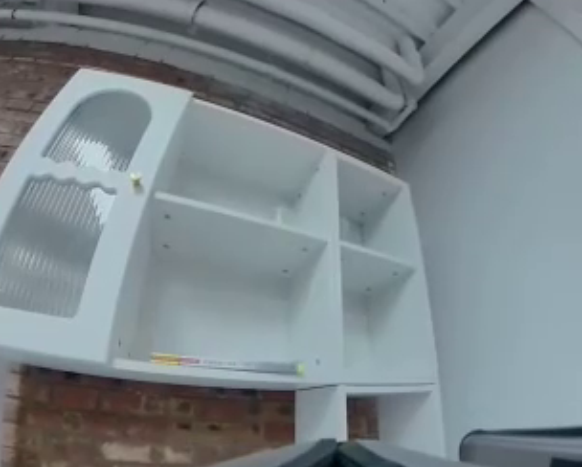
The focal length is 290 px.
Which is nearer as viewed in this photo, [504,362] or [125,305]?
[125,305]

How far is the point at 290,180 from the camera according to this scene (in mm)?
949

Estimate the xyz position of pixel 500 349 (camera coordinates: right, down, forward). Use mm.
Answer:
(680, 350, 731)

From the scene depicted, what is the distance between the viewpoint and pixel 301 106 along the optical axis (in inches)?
58.93

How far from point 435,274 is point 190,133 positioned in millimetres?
1024

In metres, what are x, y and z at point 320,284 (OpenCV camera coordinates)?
(0.067, 0.116, 0.656)

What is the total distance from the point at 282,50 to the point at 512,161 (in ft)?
3.30

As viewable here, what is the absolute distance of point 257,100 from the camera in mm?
1385

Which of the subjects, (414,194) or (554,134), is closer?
(554,134)

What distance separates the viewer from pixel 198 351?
0.66m

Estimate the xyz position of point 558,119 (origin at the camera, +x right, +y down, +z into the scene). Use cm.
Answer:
(90.1, -46.5, 77.1)

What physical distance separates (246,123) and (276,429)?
0.83 m

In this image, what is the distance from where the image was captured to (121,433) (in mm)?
544

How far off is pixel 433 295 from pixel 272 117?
1070 mm

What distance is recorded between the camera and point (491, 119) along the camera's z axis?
1062 mm

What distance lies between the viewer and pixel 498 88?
1060 mm

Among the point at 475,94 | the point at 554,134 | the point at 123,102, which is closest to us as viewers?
the point at 123,102

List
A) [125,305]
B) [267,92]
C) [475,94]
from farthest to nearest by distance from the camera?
1. [267,92]
2. [475,94]
3. [125,305]

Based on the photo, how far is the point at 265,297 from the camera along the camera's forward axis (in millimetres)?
800

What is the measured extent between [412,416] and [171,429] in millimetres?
623

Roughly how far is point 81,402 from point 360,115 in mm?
1582

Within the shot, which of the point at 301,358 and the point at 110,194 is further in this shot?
the point at 301,358

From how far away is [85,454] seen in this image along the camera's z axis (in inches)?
19.16
